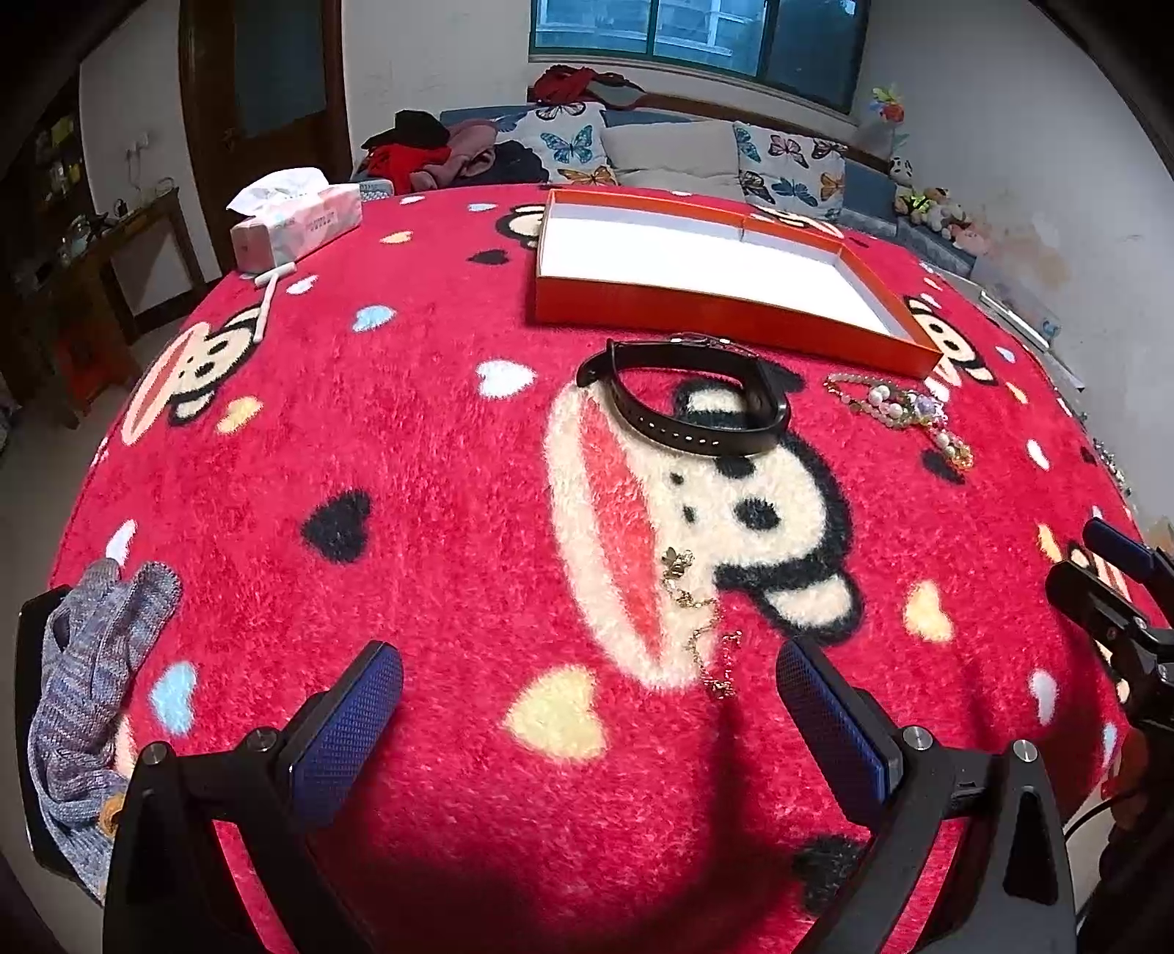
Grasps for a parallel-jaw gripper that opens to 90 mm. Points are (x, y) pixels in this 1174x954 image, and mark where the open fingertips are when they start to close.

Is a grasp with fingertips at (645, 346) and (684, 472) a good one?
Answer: Yes

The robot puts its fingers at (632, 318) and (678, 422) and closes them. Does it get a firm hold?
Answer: No

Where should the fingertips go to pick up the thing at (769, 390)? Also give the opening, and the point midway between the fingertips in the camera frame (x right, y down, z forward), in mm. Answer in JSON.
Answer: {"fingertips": [[549, 384], [643, 379]], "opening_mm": 46, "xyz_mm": [5, -62, 210]}

